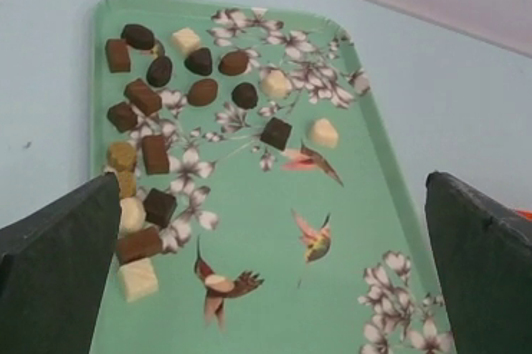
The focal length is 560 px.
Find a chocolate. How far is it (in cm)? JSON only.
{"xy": [138, 92], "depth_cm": 54.4}
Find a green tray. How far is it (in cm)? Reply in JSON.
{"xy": [329, 348], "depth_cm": 45.5}
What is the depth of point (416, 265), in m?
0.53
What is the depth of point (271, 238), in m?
0.50
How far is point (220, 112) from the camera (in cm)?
57.2
